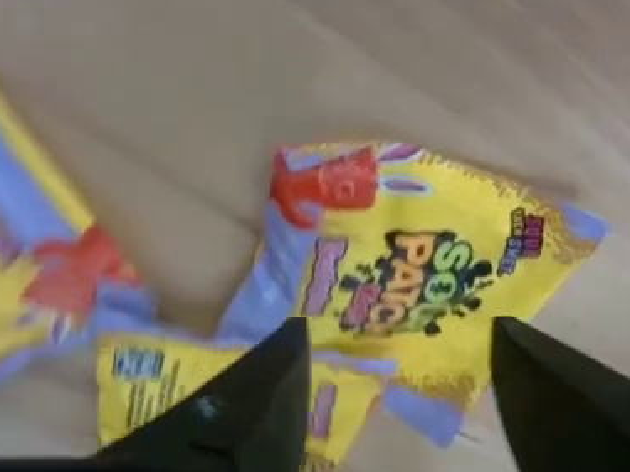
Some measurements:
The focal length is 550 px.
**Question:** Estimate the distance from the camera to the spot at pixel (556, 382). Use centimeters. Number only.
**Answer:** 7.6

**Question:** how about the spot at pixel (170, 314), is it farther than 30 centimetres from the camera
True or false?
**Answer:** false

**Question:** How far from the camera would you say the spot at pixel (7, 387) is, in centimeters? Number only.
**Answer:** 17.4

